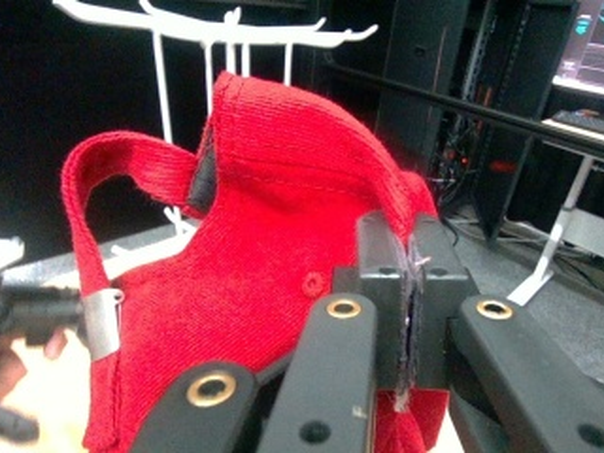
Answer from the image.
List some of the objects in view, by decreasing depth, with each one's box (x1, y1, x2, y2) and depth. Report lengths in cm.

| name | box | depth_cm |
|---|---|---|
| black server cabinet | [472, 0, 576, 238] | 180.3 |
| black server cabinet | [376, 0, 470, 174] | 154.9 |

